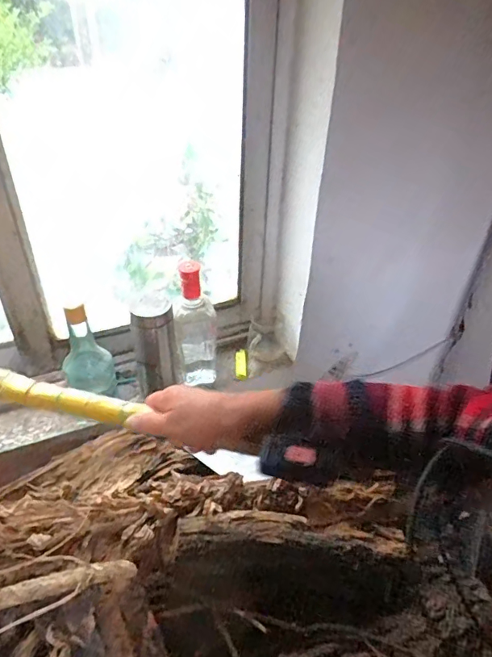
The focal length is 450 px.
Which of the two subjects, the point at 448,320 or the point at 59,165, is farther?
the point at 59,165

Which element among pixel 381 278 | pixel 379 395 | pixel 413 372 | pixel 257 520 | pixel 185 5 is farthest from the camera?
pixel 185 5

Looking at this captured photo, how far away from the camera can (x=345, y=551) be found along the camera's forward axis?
0.562 metres

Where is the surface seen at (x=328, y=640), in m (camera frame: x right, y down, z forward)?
(0.106, 0.400, 0.581)

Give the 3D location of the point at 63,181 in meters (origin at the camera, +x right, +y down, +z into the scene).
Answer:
(-0.596, -0.480, 1.476)

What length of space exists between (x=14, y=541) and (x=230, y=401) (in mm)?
268

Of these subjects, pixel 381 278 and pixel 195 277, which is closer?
pixel 195 277

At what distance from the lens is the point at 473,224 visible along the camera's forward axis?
2.691 feet

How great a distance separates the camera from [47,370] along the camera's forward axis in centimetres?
76.6

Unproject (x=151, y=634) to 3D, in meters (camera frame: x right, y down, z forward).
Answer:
(-0.114, 0.369, 0.546)

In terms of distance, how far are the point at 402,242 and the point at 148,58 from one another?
0.979 meters

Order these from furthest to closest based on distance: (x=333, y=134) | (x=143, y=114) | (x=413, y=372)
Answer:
1. (x=143, y=114)
2. (x=413, y=372)
3. (x=333, y=134)

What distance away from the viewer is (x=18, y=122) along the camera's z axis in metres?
1.429

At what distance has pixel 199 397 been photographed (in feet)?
1.468

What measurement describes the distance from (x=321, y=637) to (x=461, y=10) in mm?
718

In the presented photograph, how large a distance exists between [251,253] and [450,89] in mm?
383

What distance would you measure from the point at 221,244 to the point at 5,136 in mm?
902

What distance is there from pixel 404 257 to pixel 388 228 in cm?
8.7

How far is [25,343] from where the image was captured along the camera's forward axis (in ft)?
2.387

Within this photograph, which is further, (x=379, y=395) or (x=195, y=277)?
(x=195, y=277)

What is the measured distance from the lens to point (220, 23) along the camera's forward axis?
40.57 inches

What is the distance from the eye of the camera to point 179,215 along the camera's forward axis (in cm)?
110.9

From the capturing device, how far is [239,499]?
61.4 cm
